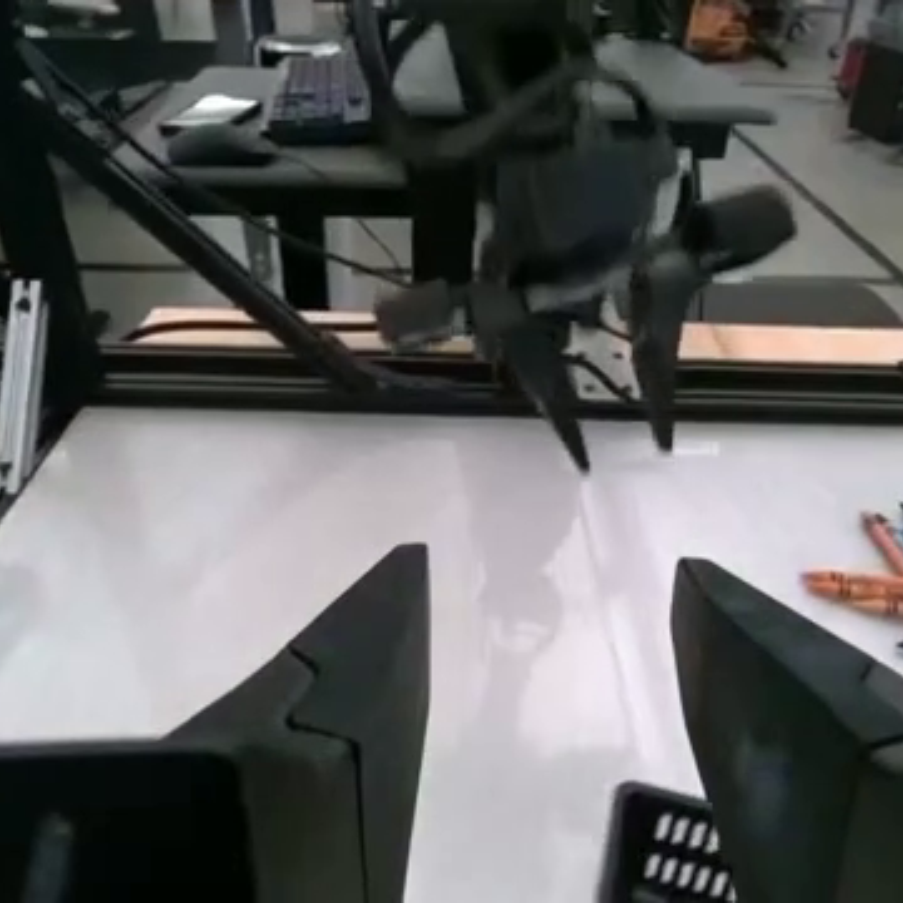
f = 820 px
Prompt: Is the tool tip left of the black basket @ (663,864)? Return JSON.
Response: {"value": true}

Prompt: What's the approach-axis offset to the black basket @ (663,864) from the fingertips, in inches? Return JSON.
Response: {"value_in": 6.2}

